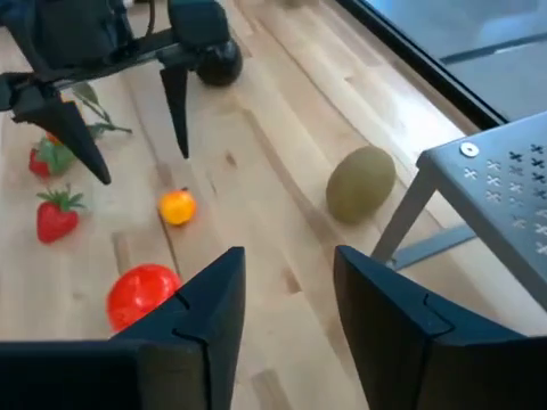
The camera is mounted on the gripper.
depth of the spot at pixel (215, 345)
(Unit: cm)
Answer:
approximately 6.5 cm
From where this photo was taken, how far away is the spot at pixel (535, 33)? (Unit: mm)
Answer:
approximately 2236 mm
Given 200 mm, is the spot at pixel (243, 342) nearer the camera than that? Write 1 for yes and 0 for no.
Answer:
0
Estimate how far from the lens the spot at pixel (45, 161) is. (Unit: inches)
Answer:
approximately 13.2 in
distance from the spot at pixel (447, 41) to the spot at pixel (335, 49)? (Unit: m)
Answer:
approximately 2.011 m
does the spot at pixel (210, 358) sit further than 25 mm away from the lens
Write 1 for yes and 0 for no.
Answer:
1
